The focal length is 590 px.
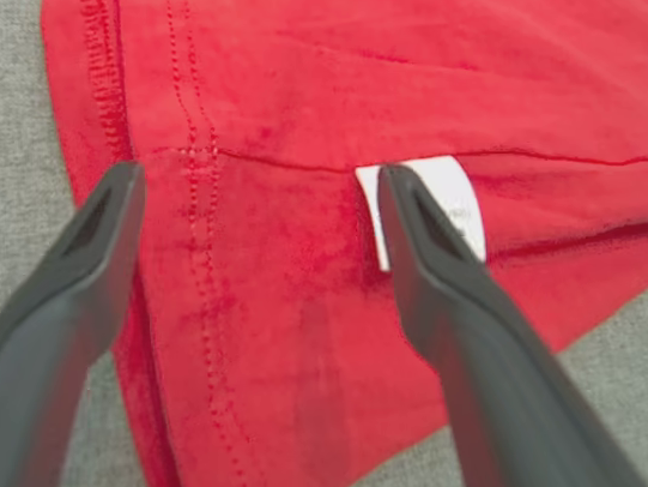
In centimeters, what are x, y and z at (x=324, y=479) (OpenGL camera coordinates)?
(-0.1, -4.8, -13.0)

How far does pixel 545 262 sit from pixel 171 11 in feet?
0.390

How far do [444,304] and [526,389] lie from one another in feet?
0.048

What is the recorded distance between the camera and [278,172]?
0.137 metres

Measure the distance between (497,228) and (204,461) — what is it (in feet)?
0.287

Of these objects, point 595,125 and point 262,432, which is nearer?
point 262,432

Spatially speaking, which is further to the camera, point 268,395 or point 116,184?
point 268,395

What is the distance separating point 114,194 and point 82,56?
60mm

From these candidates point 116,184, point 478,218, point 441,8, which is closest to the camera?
point 116,184

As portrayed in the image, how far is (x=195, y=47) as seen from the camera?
137mm

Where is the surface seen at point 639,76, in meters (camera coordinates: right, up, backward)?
(0.104, 0.056, -0.202)

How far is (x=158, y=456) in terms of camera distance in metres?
0.118

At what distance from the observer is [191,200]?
4.85 inches

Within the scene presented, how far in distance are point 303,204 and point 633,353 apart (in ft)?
0.339

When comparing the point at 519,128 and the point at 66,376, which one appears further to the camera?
the point at 519,128

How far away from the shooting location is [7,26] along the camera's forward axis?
128mm

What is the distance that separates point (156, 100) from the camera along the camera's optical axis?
126mm

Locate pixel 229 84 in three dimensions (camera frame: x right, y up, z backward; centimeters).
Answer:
(-2.3, 3.9, -13.7)

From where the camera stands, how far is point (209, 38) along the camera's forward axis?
140mm

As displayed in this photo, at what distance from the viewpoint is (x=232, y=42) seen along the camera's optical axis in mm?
143

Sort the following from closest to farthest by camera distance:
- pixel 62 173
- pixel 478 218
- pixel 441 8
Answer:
pixel 62 173 < pixel 478 218 < pixel 441 8

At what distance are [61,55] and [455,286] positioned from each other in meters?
0.105

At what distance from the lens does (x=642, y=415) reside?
175 millimetres
